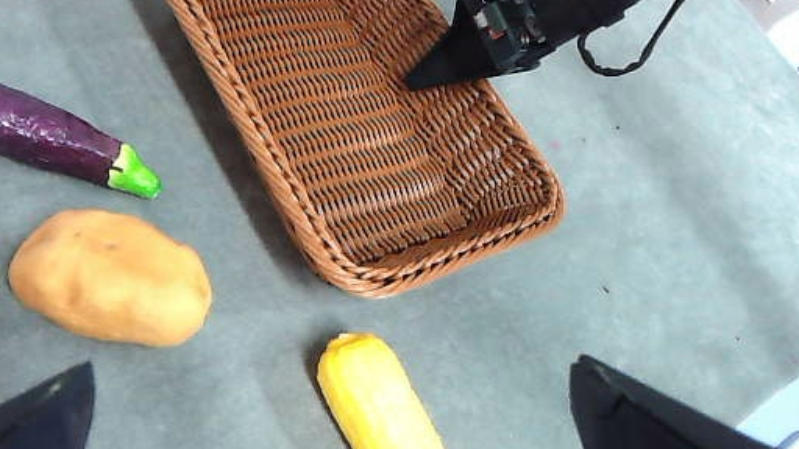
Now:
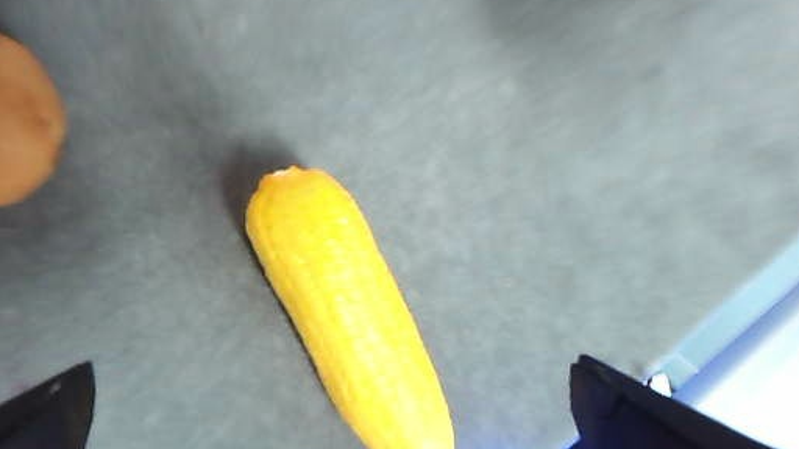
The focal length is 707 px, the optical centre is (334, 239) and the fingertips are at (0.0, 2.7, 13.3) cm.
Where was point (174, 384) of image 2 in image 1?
out of view
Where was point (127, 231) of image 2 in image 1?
[237, 377]
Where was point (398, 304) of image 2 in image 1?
[429, 428]
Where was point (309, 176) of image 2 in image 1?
[363, 338]
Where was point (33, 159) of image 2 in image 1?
[196, 315]
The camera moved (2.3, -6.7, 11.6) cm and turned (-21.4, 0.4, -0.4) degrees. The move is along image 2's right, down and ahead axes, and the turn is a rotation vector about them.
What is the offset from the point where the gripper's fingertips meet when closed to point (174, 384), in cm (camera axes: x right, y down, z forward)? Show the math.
In image 1: out of view, so can't triangulate
Depth ≈ 26.4 cm
Right of the camera = (x − centre x) × depth ÷ focal length = (174 − 334) × 26.4 ÷ 707 = -6.0 cm
Down from the camera = (y − centre y) × depth ÷ focal length = (384 − 239) × 26.4 ÷ 707 = 5.4 cm
From the fingertips = (right, down, depth) − fingertips = (-6.0, 5.4, 26.4) − (0.0, 2.7, 13.3) = (-6.0, 2.7, 13.1) cm
Between the fingers? no
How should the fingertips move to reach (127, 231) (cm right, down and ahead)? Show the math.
In image 1: (237, 377)
Lens distortion: small
Corrected for the turn = (237, 377) rotated by (21.4, -0.4, 0.4) degrees = (232, 109)
Parallax in y = 109 − 231 = -122 px
Pixels from centre = 109 − 239 = -130 px
Depth = (focal length × move down − pixels from centre × move ahead) ÷ parallax = (707 × (-6.7) − (-130) × 11.6) ÷ (-122) = (-4736.9 − (-1508)) ÷ (-122) = -3228.9 ÷ (-122) = 26.5 cm
Right of the camera = (x − centre x) × depth ÷ focal length = (127 − 334) × 26.5 ÷ 707 = -7.8 cm
Down from the camera = (y − centre y) × depth ÷ focal length = (231 − 239) × 26.5 ÷ 707 = -0.3 cm
From the fingertips = (right, down, depth) − fingertips = (-7.8, -0.3, 26.5) − (0.0, 2.7, 13.3) = (-7.8, -3.0, 13.2) cm
Between the fingers? no
